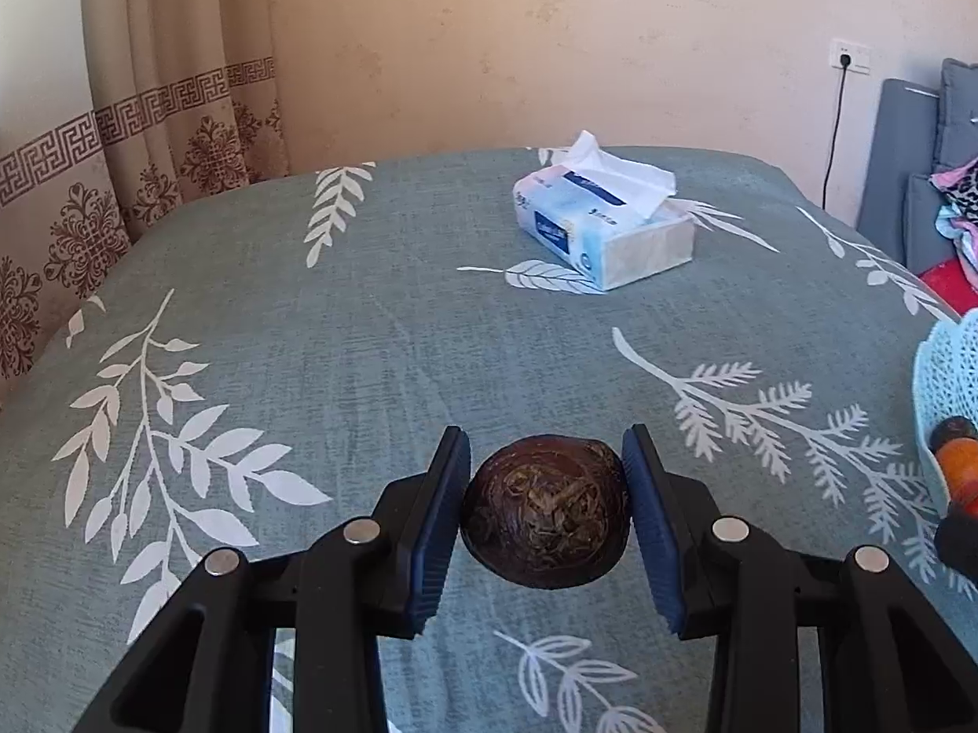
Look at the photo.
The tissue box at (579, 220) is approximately 2.6 inches in width.
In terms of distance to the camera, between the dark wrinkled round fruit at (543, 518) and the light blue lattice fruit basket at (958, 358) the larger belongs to the light blue lattice fruit basket.
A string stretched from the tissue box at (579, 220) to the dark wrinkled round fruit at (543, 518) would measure 10.6 inches.
